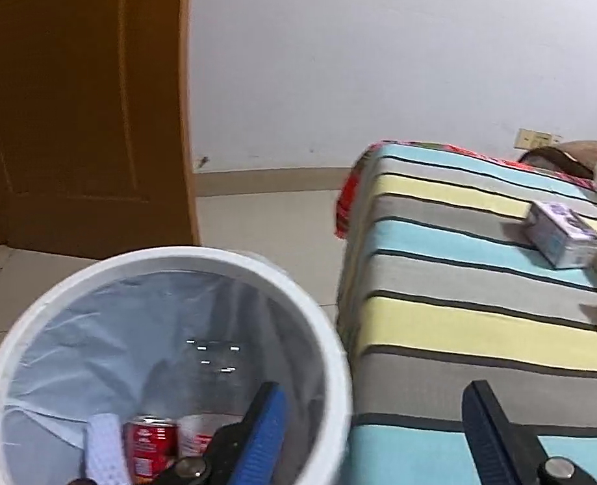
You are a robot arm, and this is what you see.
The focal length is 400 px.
Input: Point (x=479, y=70) is how far from the camera? Reply in plain English.
Output: Close to 1.23 m.
Input: I'm wondering how far point (x=499, y=47) is from point (x=330, y=422). Reply in plain English.
Output: They're about 1.44 m apart.
Input: From the camera, how far is point (x=319, y=167)? Reply in plain English.
Output: Estimated at 1.39 m.
Input: Which one is closer up, point (x=328, y=110) or point (x=330, y=422)? Reply in plain English.
Output: Going with point (x=330, y=422).
